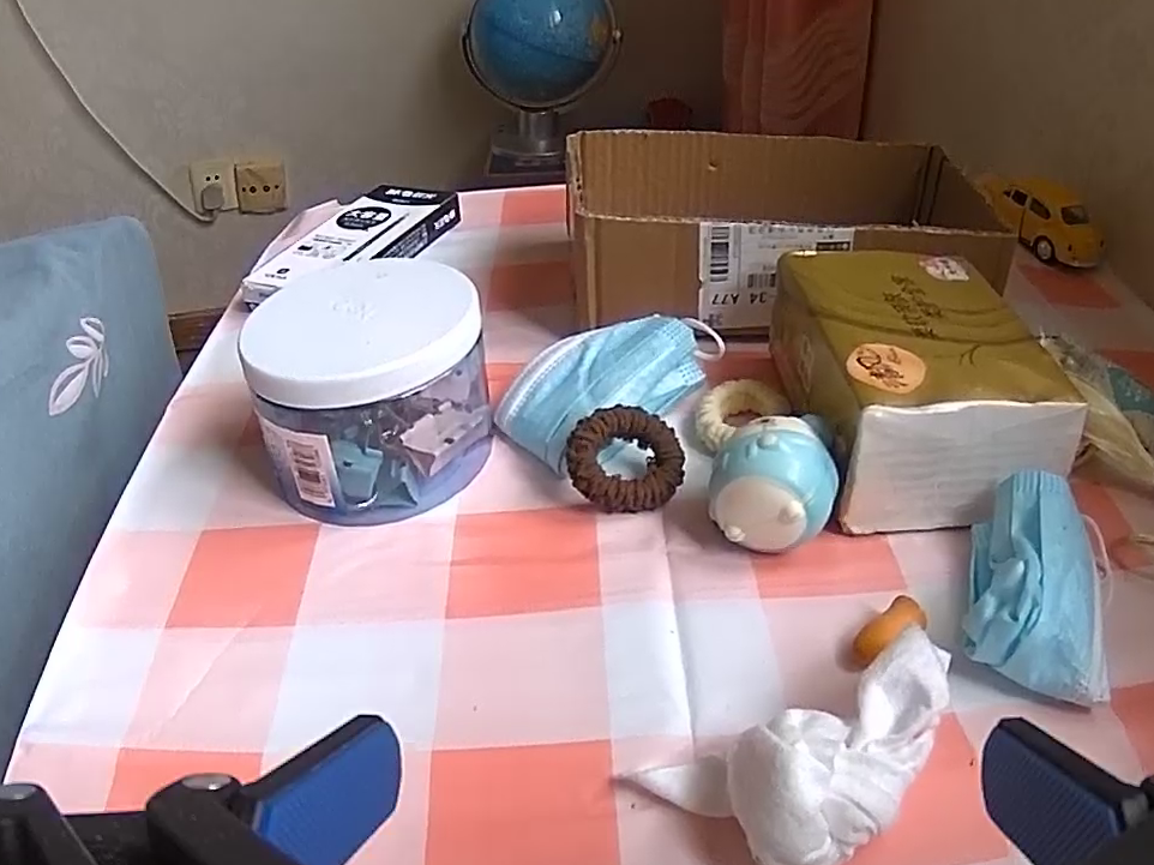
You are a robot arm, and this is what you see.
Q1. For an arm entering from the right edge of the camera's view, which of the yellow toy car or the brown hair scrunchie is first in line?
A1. the yellow toy car

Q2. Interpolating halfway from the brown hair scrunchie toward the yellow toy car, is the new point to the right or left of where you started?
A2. right

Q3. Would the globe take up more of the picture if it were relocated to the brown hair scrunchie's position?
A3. yes

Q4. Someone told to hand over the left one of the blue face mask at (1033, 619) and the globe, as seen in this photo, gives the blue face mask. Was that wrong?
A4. yes

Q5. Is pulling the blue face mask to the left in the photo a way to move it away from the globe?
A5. no

